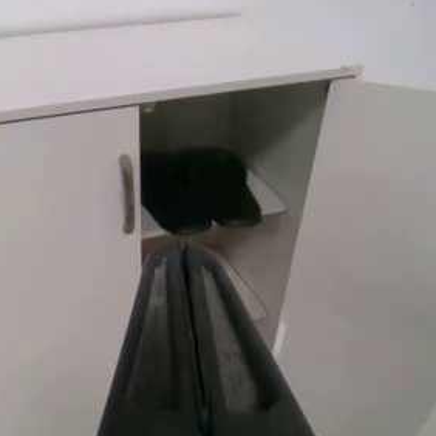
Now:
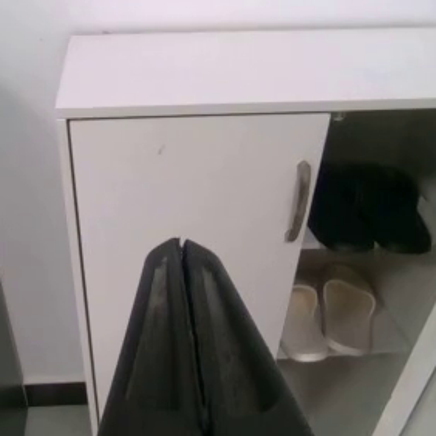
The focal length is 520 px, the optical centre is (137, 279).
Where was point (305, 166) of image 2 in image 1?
[126, 158]
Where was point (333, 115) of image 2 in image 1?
[141, 107]
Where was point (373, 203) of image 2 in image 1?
[208, 184]
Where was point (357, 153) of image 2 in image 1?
[187, 139]
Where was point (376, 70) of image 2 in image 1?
[180, 60]
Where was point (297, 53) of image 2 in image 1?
[108, 50]
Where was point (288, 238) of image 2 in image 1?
[126, 231]
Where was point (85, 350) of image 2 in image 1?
out of view
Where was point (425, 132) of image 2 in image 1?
[244, 112]
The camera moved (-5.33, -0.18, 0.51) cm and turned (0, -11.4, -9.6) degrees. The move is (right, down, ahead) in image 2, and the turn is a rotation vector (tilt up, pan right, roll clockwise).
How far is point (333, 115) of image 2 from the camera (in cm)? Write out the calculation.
Match in image 1: (141, 107)
Lens distortion: small
Without the rotation = (141, 107) rotated by (0, 11.4, 9.6) degrees = (275, 114)
Shift in x = 275 - 333 = -58 px
Pixels from centre = 275 - 137 = 138 px
Depth = (focal length · move right - pixels from centre · move ahead) / shift = (520 · (-5.33) - 138 · 0.51) / (-58) = (-2771.6 - 70.38) / (-58) = -2841.98 / (-58) = 49.0 cm
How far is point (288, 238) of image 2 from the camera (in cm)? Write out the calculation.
Match in image 1: (126, 231)
Lens distortion: small
Without the rotation = (126, 231) rotated by (0, 11.4, 9.6) degrees = (238, 238)
Shift in x = 238 - 288 = -50 px
Pixels from centre = 238 - 137 = 101 px
Depth = (focal length · move right - pixels from centre · move ahead) / shift = (520 · (-5.33) - 101 · 0.51) / (-50) = (-2771.6 - 51.51) / (-50) = -2823.11 / (-50) = 56.5 cm
